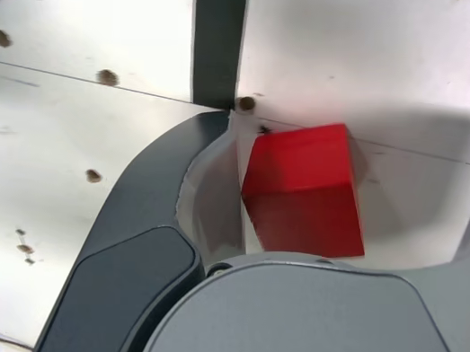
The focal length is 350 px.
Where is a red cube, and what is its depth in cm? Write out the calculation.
Pixel: (298, 191)
Edge pixels: (244, 204), (354, 189)
Size in the image = sqrt((354 - 244)**2 + (204 - 189)**2) = 111 px
True size ~ 3.9 cm
Distance = focal length * true size / size in the image = 350 * 3.9 / 111 = 12.3 cm
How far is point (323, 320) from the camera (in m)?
0.05
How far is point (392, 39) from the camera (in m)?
0.12
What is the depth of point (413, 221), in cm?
17.2
